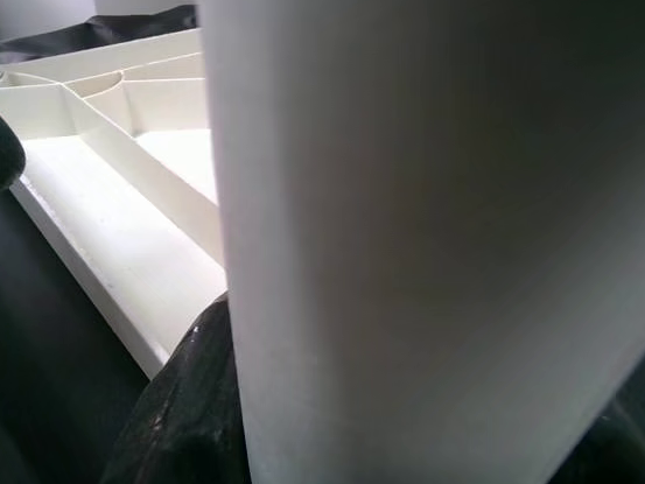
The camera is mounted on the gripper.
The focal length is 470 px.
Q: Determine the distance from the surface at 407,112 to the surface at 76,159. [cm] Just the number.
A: 24.9
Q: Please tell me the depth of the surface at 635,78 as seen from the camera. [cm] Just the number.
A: 4.4
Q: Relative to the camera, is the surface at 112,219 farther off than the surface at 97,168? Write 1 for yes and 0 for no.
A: 0
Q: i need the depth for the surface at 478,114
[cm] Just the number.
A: 4.5
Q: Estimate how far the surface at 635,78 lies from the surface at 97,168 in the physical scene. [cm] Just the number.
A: 24.7
